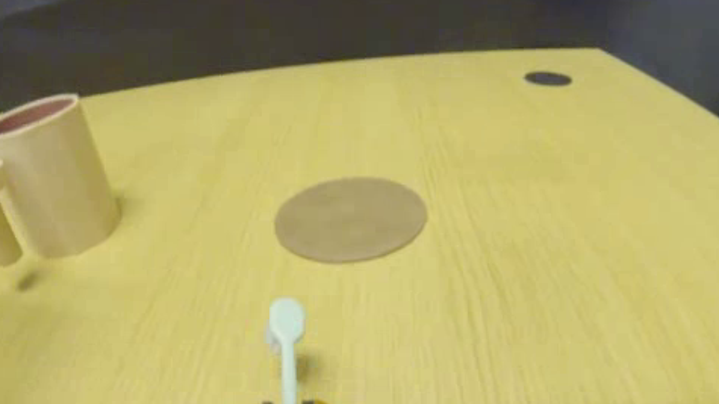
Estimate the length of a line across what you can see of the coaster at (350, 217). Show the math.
True size ≈ 9.7 cm
Opposite edges: (274, 220), (426, 220)
Size in the image = 426 - 274 = 152 px
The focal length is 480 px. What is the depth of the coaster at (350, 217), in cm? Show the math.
Distance from the camera = focal length × true size / size in the image = 480 × 9.7 / 152 = 30.6 cm
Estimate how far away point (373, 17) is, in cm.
60.4
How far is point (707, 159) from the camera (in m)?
0.28
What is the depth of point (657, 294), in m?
0.19
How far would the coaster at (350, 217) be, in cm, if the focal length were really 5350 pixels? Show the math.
Distance from the camera = focal length × true size / size in the image = 5350 × 9.7 / 152 = 341.4 cm
